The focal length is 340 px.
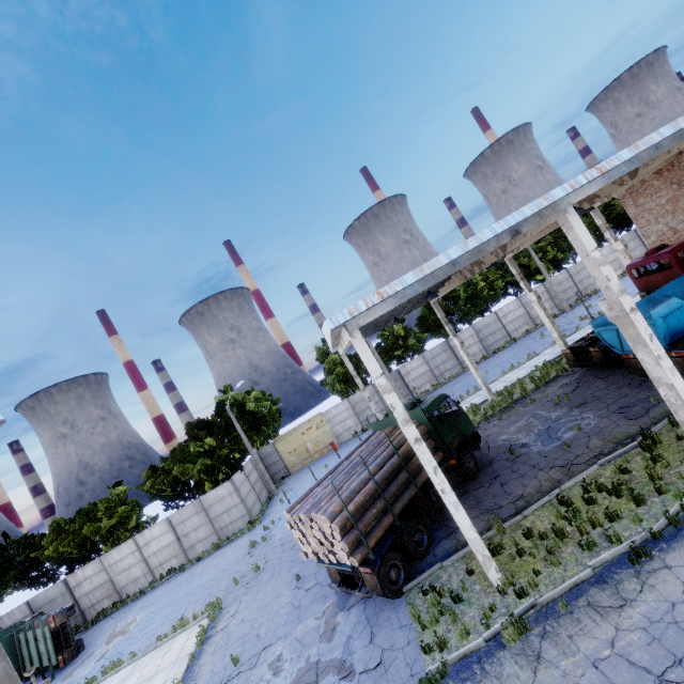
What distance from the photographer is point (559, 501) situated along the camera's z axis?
10.4 metres

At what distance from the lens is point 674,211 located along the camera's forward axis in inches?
779

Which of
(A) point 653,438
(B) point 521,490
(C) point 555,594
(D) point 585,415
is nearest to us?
(C) point 555,594

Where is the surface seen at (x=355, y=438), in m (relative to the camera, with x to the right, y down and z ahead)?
(1.33, 9.60, 33.94)

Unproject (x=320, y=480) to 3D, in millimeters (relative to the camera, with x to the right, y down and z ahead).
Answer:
(-855, 5403, 13352)

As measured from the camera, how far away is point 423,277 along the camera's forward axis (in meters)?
8.98

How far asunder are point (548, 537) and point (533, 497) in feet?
6.63

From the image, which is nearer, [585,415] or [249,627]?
[249,627]

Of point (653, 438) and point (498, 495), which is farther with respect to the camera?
point (498, 495)

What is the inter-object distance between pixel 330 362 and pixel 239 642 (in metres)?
31.9

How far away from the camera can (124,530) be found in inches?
1094

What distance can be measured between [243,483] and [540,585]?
78.3ft

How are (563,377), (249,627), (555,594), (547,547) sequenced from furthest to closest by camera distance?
(563,377) → (249,627) → (547,547) → (555,594)

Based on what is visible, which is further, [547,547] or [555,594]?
[547,547]

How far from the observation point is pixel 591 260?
965 centimetres

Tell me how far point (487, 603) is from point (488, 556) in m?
1.10

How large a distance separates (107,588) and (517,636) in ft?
99.2

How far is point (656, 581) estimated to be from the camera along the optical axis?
23.1 feet

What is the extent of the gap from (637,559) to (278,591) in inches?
520

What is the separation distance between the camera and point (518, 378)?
22750 mm

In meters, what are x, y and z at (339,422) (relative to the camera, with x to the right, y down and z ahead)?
(-0.27, 8.28, 35.09)

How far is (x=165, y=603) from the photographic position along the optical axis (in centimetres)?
2064

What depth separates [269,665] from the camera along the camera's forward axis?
35.7 feet
